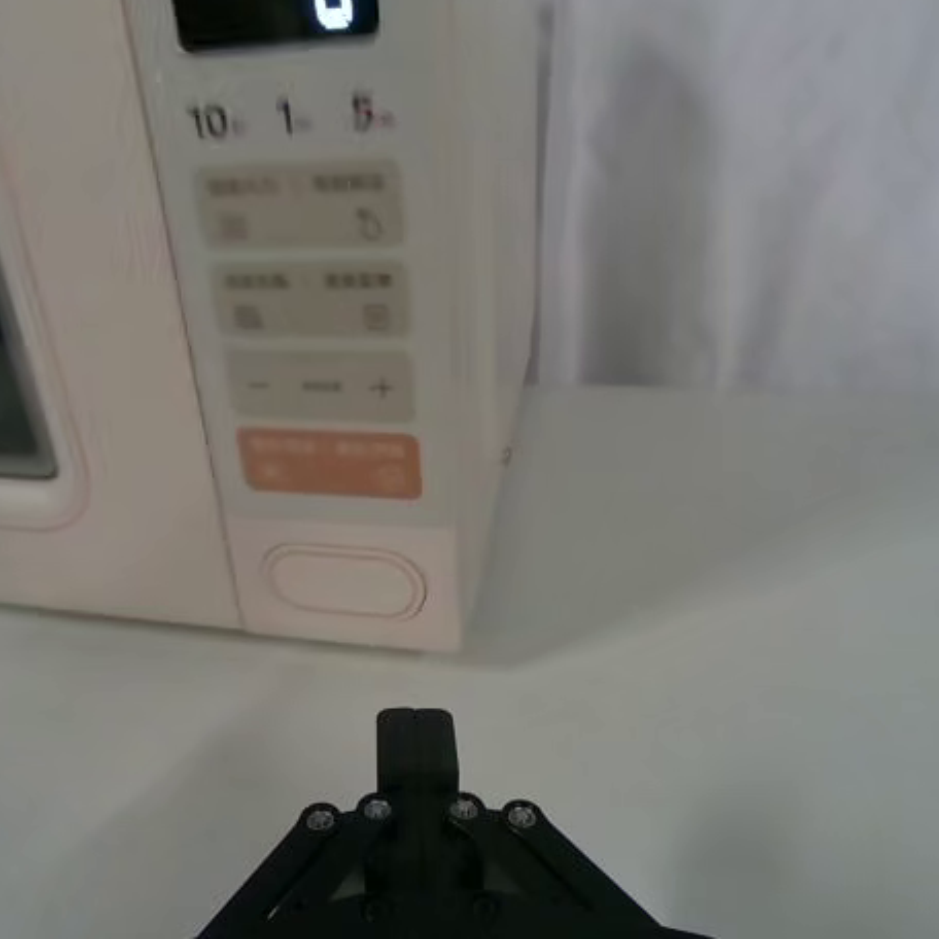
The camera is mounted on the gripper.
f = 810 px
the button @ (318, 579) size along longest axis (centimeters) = 6
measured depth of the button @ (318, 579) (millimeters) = 278
